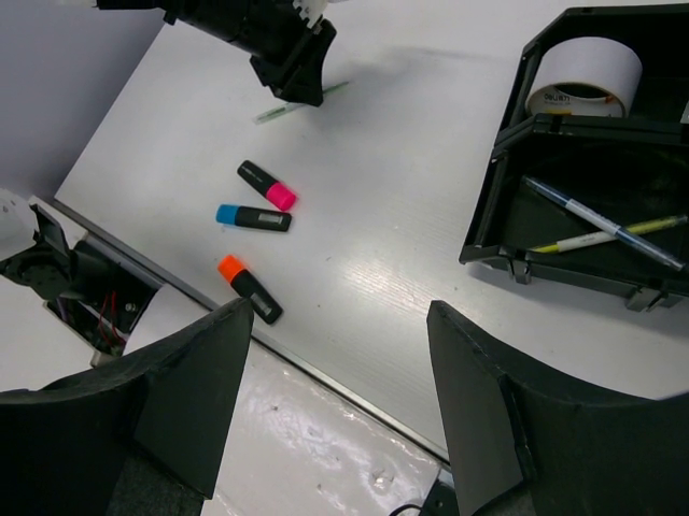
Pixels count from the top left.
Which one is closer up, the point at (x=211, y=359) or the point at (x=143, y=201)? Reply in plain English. The point at (x=211, y=359) is closest.
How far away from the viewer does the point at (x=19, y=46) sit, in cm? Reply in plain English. Close to 65.8 cm.
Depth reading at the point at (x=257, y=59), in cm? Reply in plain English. Its depth is about 47.2 cm.
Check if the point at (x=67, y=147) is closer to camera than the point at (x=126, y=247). No
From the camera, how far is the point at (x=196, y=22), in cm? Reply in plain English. I'd say 38.4 cm.
